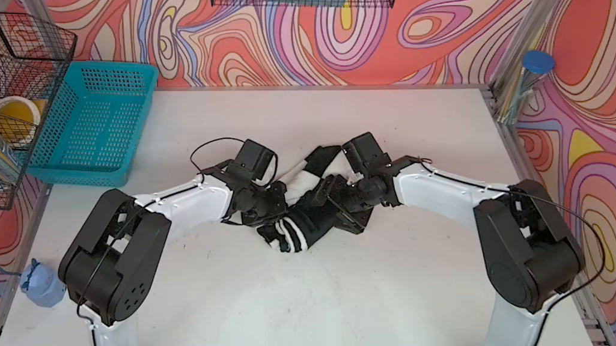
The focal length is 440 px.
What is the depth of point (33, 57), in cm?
101.5
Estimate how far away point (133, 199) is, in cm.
54.1
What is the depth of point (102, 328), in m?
0.528
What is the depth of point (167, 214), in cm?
53.8
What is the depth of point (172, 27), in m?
1.118
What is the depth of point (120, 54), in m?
1.179
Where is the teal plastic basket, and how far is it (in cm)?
(91, 133), 112.9 cm
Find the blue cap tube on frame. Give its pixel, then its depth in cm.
(536, 65), 103.7 cm
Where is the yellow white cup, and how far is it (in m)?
(16, 119), 0.715 m
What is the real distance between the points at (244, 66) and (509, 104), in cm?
70.2
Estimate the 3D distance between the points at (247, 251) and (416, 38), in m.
0.690
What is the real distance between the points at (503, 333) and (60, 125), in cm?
102.0
